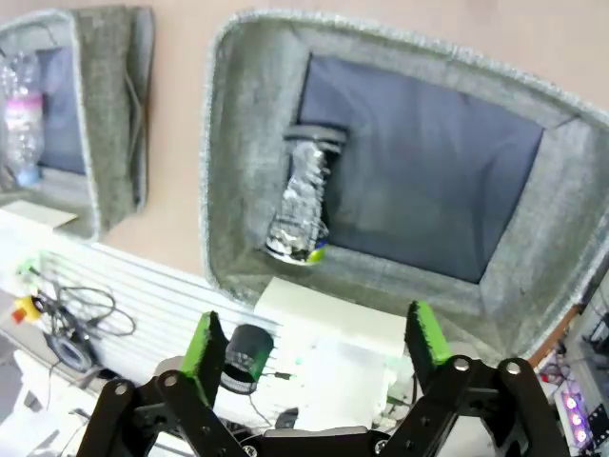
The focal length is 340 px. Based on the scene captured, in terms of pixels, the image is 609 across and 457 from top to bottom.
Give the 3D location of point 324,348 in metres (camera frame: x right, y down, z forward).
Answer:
(0.034, 0.186, 0.548)

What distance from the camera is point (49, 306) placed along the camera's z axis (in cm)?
71.7

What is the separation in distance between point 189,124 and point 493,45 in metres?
0.279

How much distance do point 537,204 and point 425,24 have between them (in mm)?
176

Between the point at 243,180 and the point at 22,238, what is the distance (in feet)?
2.249

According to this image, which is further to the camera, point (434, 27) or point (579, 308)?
point (579, 308)

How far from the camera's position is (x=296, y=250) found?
262 mm

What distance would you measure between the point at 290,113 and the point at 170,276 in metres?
0.429

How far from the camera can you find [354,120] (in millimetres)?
271

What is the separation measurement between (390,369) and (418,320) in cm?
48.5

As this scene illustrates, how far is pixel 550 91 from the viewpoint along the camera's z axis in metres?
0.140

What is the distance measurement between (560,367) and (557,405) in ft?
0.856

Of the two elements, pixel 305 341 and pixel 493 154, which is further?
pixel 305 341

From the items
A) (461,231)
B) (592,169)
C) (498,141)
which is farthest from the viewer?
(461,231)

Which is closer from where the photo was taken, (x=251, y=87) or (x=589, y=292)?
(x=251, y=87)

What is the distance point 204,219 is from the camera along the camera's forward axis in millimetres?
243

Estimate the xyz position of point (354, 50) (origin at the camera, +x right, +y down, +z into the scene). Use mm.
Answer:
(37, -137, 233)

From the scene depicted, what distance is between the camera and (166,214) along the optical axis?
0.361 m

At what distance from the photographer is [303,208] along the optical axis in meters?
0.264

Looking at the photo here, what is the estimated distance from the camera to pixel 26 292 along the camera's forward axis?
0.674m

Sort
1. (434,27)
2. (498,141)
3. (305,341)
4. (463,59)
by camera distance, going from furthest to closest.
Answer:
(305,341) → (498,141) → (434,27) → (463,59)

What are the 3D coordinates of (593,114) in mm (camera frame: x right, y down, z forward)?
(162, -67, 137)

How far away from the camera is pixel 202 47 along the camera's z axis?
10.67 inches
